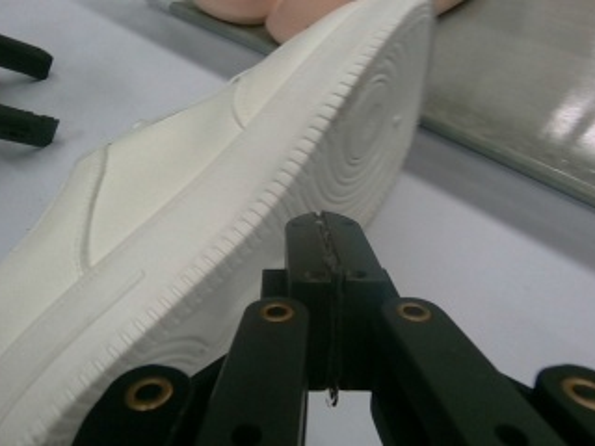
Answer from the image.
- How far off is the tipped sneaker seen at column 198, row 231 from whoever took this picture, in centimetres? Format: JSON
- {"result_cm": 14.5}
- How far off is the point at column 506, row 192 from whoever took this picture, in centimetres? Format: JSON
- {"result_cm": 25.2}
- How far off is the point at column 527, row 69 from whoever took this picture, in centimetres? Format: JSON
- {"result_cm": 30.6}
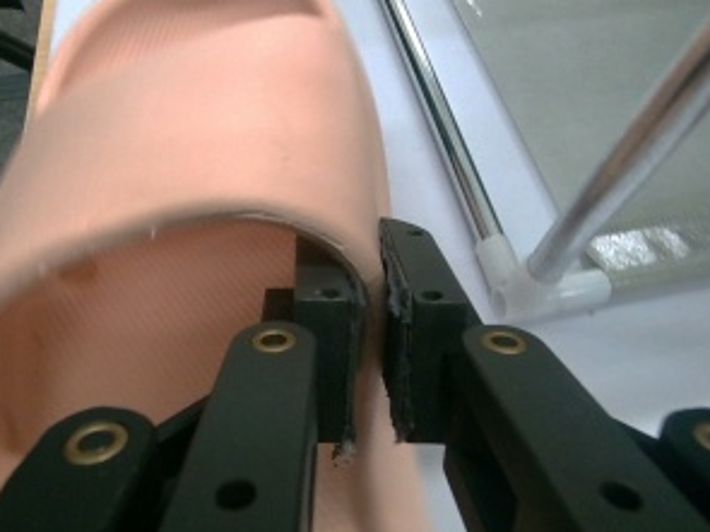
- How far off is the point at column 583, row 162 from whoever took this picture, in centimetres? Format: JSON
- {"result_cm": 20.4}
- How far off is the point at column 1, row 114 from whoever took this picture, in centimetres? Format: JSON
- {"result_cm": 103.9}
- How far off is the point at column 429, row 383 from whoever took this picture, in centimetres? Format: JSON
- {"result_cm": 8.5}
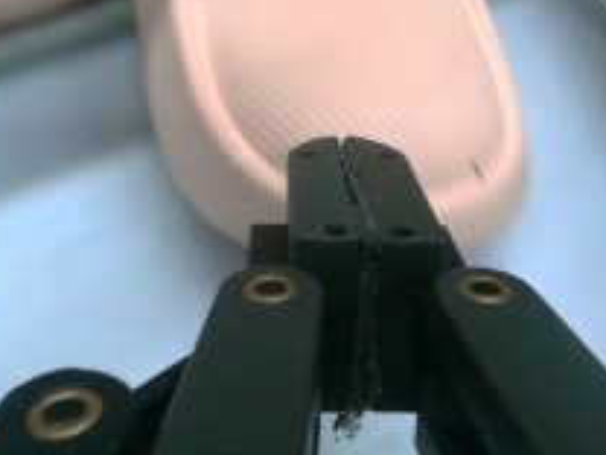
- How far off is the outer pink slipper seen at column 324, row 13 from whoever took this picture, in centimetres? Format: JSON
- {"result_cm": 15.7}
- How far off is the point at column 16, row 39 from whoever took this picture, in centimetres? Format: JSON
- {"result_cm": 17.5}
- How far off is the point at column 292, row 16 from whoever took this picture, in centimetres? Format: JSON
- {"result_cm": 15.4}
